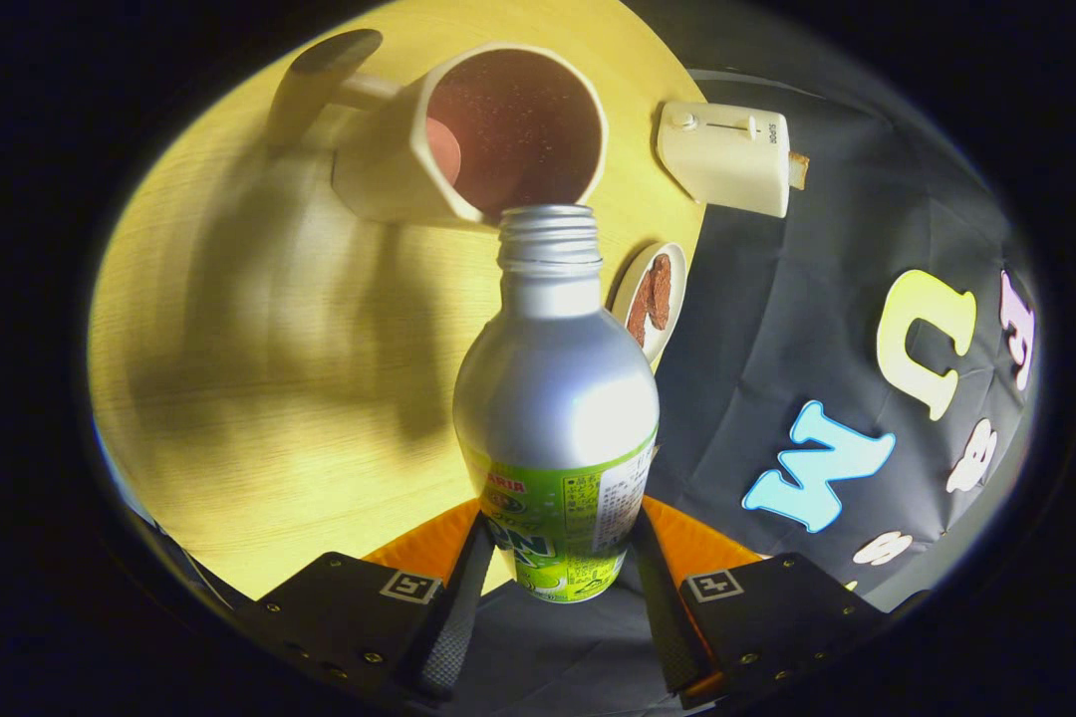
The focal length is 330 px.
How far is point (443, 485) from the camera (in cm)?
30.2
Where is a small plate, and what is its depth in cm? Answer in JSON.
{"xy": [655, 335], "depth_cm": 55.8}
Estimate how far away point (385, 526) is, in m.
0.26
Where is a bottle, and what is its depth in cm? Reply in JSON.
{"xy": [557, 384], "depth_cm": 7.6}
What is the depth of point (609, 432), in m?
0.08
